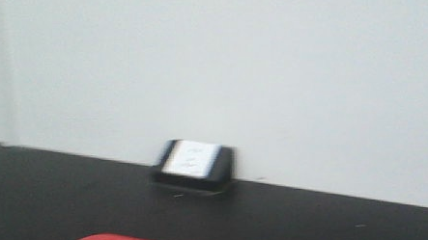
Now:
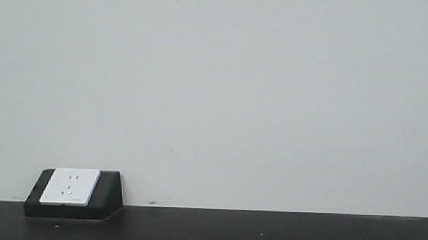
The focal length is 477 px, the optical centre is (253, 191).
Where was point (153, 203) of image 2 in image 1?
[261, 179]
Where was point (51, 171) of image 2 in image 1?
[177, 142]
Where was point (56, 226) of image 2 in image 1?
[177, 195]
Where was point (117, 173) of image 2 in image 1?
[233, 149]
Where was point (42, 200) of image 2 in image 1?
[167, 169]
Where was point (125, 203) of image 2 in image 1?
[236, 177]
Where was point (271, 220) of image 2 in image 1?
[373, 210]
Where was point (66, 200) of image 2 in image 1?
[188, 172]
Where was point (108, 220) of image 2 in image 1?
[221, 193]
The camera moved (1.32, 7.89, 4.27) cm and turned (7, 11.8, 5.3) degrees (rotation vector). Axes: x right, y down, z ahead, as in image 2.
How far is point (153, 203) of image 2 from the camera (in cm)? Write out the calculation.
Match in image 1: (261, 179)
Lens distortion: small
With the camera's turn undone = (261, 179) rotated by (-7, -11.8, -5.3) degrees = (163, 242)
Disparity in y = 242 − 203 = 39 px
Pixels from centre = 242 − 191 = 51 px
Depth = (focal length × move down − pixels from centre × move ahead) ÷ disparity = (477 × 7.89 − 51 × 4.27) ÷ 39 = (3763.53 − 217.77) ÷ 39 = 3545.76 ÷ 39 = 90.9 cm
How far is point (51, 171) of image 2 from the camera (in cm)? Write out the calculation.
Match in image 1: (177, 142)
Lens distortion: small
With the camera's turn undone = (177, 142) rotated by (-7, -11.8, -5.3) degrees = (70, 212)
Disparity in y = 212 − 171 = 41 px
Pixels from centre = 212 − 191 = 21 px
Depth = (focal length × move down − pixels from centre × move ahead) ÷ disparity = (477 × 7.89 − 21 × 4.27) ÷ 41 = (3763.53 − 89.67) ÷ 41 = 3673.86 ÷ 41 = 89.6 cm
